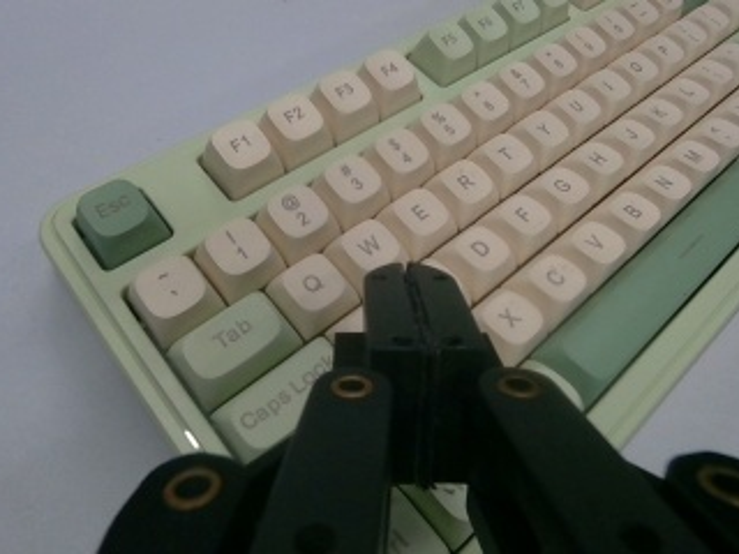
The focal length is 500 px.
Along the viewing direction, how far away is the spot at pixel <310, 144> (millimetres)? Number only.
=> 148
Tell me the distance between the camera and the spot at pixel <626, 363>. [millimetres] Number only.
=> 129
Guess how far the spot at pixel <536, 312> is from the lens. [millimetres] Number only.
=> 129
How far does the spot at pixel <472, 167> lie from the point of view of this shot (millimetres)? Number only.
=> 152
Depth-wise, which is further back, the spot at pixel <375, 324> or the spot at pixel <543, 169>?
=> spot at pixel <543, 169>
